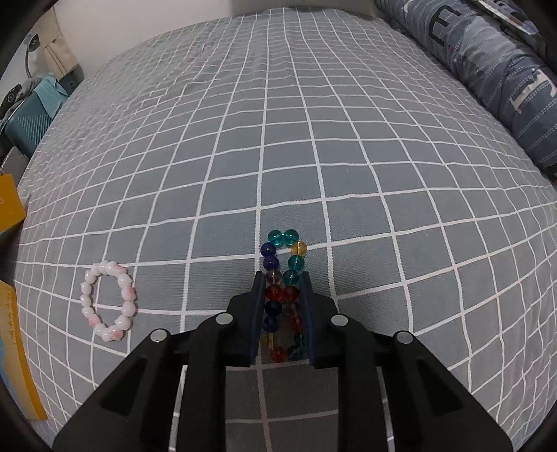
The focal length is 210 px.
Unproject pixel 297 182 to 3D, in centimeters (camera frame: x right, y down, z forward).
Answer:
(1.1, -3.6, 17.2)

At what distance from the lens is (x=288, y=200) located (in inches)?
6.41

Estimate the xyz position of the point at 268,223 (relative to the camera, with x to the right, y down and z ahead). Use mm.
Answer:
(-11, -3, 154)

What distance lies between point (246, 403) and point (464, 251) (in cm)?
19.4

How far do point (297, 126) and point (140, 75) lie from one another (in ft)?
1.903

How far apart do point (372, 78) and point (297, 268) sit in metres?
0.360

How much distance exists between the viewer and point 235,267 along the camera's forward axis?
138mm

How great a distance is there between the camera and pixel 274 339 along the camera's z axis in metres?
0.113

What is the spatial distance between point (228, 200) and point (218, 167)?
0.043m

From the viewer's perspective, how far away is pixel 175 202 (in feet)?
0.557

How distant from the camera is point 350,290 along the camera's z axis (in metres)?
0.126

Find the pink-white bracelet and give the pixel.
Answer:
[108,301]

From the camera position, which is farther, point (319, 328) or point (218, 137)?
point (218, 137)

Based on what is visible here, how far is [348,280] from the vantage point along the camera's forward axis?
13.0cm

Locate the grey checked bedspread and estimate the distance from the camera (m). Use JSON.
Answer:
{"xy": [348, 139], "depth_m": 0.200}

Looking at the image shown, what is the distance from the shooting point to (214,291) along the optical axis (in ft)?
0.427

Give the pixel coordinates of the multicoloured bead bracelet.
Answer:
(284, 257)

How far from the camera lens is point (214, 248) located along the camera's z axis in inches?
5.73

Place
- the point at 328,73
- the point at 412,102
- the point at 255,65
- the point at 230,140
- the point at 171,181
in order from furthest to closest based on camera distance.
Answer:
the point at 255,65 → the point at 328,73 → the point at 412,102 → the point at 230,140 → the point at 171,181

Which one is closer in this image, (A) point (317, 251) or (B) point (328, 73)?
(A) point (317, 251)
